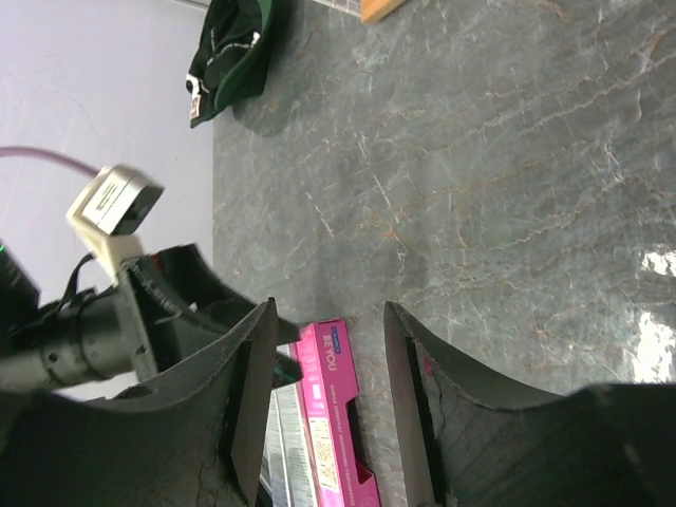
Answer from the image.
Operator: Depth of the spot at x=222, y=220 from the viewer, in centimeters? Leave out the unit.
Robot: 65.5
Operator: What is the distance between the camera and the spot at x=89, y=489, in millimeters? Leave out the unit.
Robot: 42
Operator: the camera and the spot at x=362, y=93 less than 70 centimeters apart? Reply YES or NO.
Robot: YES
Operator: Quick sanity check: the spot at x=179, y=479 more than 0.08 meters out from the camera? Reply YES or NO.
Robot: NO
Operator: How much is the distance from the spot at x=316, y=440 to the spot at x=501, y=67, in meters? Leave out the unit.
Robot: 0.297
